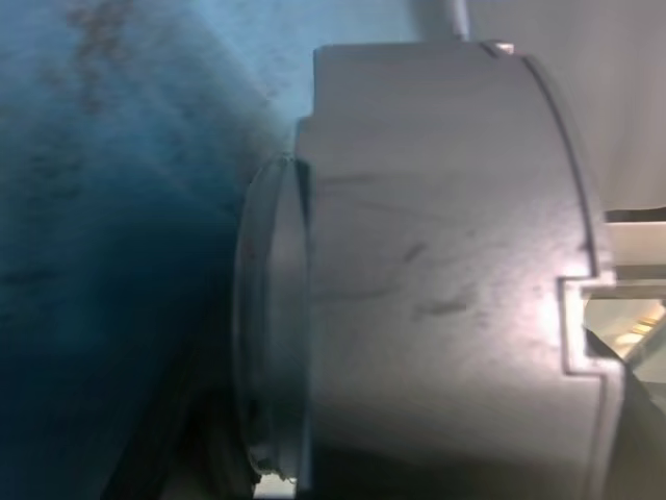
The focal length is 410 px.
Prompt: Please compute the straight-line distance between the spot at pixel (x=165, y=197) and the spot at pixel (x=218, y=191). I need it in meters. Answer in a sentence.
Response: From the spot at pixel (x=165, y=197) to the spot at pixel (x=218, y=191) it is 0.016 m.

Prompt: distance from camera to the spot at pixel (x=90, y=189) (meters)? Answer in a sentence.
Response: From where the picture was taken, the spot at pixel (x=90, y=189) is about 0.067 m away.

Prompt: Based on this photo, what's the distance between the spot at pixel (x=239, y=178) and the spot at pixel (x=90, y=189) (meters)? Answer in a sentence.
Response: The segment joining the spot at pixel (x=239, y=178) and the spot at pixel (x=90, y=189) has a length of 0.040 m.

Prompt: Range to the spot at pixel (x=111, y=267) (meters)? Answer in a sentence.
Response: From where the picture was taken, the spot at pixel (x=111, y=267) is about 0.069 m away.

